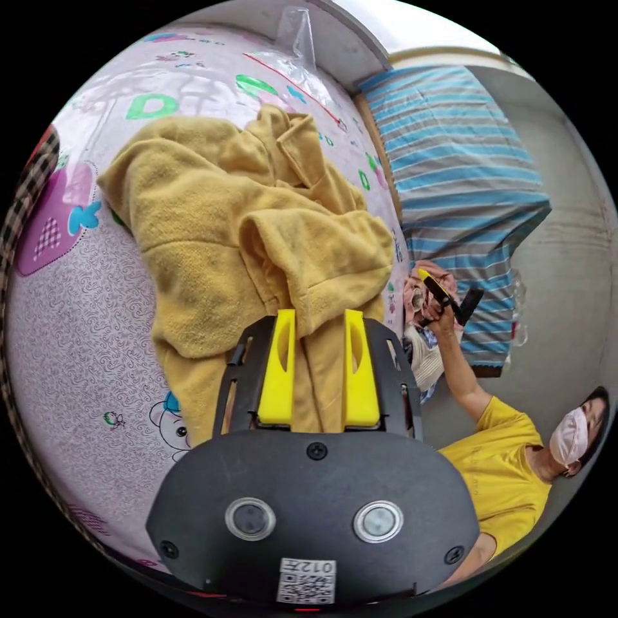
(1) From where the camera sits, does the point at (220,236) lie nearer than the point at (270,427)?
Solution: No.
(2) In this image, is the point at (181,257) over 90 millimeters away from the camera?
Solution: Yes.
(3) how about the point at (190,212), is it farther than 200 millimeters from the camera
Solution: No.
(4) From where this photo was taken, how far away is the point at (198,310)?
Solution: About 141 millimeters.
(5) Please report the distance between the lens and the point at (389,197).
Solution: About 884 millimeters.
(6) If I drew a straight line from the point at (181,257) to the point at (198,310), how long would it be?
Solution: About 48 millimeters.
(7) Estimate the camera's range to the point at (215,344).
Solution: About 155 millimeters.
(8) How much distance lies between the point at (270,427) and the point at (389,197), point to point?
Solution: About 1196 millimeters.
